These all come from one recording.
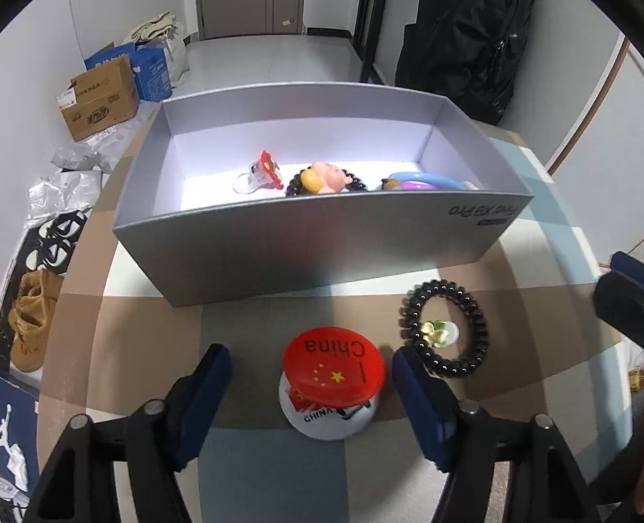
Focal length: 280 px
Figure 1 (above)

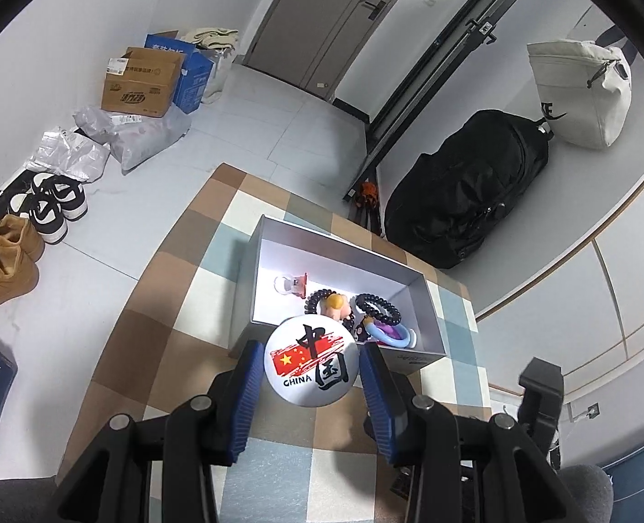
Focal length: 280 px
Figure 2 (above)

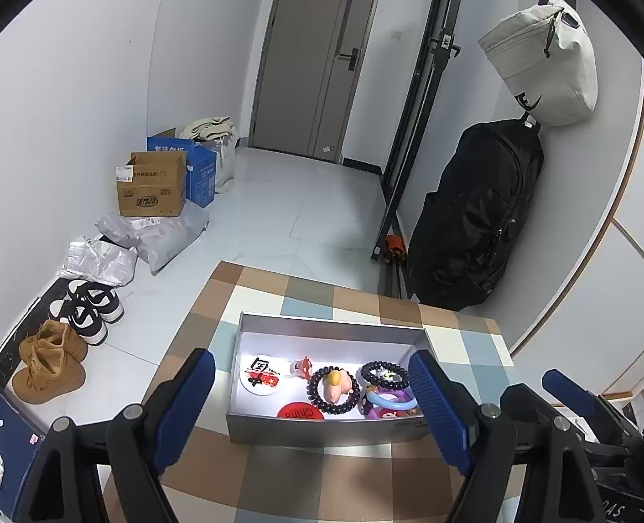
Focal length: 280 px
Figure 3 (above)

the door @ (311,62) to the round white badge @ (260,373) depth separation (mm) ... 1667
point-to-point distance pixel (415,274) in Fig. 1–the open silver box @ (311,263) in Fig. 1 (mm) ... 65
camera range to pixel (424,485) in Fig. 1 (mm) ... 90
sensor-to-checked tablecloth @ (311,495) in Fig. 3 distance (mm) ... 164
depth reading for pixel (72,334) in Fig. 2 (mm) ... 422
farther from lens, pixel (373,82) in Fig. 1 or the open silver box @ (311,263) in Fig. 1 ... pixel (373,82) in Fig. 1
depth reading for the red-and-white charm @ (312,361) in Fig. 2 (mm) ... 113
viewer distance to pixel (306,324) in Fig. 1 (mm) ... 128
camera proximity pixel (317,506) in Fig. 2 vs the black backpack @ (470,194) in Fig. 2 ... pixel (317,506) in Fig. 2
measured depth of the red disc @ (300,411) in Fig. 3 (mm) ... 222
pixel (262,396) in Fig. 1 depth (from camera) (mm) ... 108
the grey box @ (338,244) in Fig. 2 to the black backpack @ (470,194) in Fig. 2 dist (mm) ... 394
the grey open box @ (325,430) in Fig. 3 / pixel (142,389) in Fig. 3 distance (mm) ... 626
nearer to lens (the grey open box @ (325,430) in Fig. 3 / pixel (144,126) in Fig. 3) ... grey open box @ (325,430) in Fig. 3
